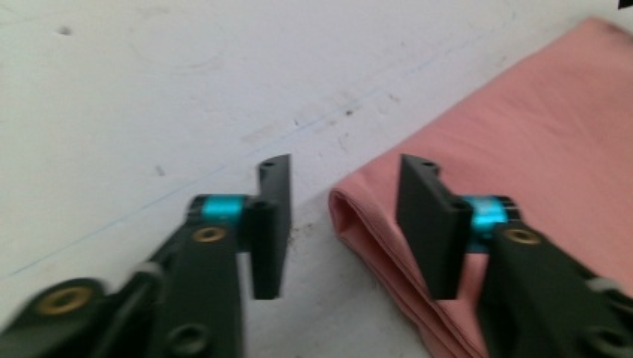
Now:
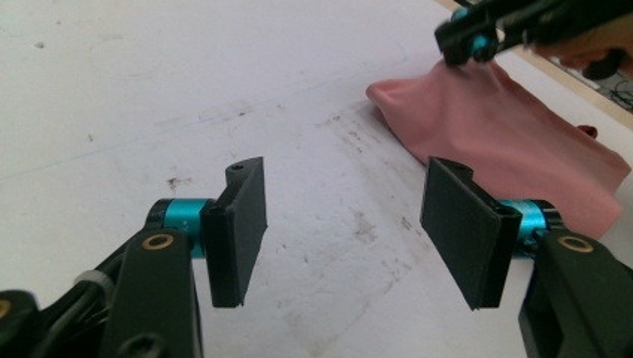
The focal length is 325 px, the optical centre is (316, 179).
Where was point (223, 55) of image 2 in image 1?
[301, 27]
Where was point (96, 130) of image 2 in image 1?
[165, 157]
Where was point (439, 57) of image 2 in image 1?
[552, 7]
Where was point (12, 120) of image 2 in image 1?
[48, 152]
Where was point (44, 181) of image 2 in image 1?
[110, 252]
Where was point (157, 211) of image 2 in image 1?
on the gripper
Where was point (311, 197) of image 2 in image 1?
hidden
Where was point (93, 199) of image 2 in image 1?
hidden
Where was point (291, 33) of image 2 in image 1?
out of view
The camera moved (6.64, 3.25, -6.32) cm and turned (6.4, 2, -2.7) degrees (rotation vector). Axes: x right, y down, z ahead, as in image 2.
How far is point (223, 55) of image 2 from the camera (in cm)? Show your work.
Match in image 1: (301, 27)
Lens distortion: small
With the camera's turn undone = (301, 27) rotated by (-6.4, -2, 2.7) degrees = (297, 68)
Disparity in x = 297 − 223 = 74 px
Pixels from centre = 297 − 316 = -19 px
Depth = (focal length × move right − pixels from centre × move ahead) ÷ disparity = (325 × 6.64 − (-19) × (-6.32)) ÷ 74 = (2158 − 120.08) ÷ 74 = 2037.92 ÷ 74 = 27.5 cm
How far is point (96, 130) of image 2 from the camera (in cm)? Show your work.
Match in image 1: (165, 157)
Lens distortion: small
With the camera's turn undone = (165, 157) rotated by (-6.4, -2, 2.7) degrees = (152, 186)
Disparity in x = 152 − 96 = 56 px
Pixels from centre = 152 − 316 = -164 px
Depth = (focal length × move right − pixels from centre × move ahead) ÷ disparity = (325 × 6.64 − (-164) × (-6.32)) ÷ 56 = (2158 − 1036.48) ÷ 56 = 1121.52 ÷ 56 = 20.0 cm
